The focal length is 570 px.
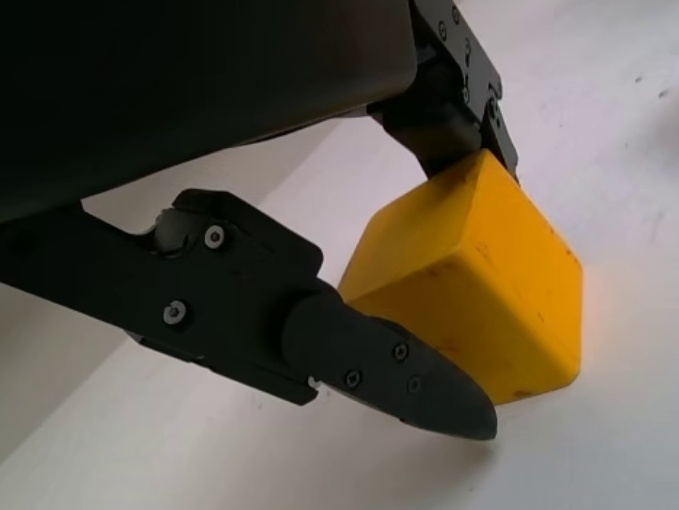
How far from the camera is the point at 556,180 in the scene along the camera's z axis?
0.197m

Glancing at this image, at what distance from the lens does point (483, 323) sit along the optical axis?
5.36 inches

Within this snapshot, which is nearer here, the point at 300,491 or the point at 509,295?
the point at 509,295

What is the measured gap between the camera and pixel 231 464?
0.731ft

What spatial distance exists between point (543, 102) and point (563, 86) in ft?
0.035

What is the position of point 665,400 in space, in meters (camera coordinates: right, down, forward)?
(0.071, 0.031, 0.122)

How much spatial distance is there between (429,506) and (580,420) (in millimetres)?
44

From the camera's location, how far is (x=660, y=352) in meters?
0.129

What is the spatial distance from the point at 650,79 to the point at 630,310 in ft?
0.334

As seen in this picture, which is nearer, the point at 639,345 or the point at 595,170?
the point at 639,345

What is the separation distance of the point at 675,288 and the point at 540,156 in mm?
91

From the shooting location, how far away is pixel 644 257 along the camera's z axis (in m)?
0.149

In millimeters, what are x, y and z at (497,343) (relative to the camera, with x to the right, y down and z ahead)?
(39, 21, 139)

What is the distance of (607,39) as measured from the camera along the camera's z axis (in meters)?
0.238

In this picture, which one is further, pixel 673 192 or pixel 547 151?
pixel 547 151

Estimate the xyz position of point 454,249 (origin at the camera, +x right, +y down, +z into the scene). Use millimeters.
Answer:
(26, -1, 126)

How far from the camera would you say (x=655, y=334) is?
0.133 meters

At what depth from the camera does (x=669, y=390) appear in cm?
12.3

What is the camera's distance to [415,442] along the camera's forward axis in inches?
6.50

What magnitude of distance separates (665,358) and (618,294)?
0.024 meters

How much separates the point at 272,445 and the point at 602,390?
122 millimetres
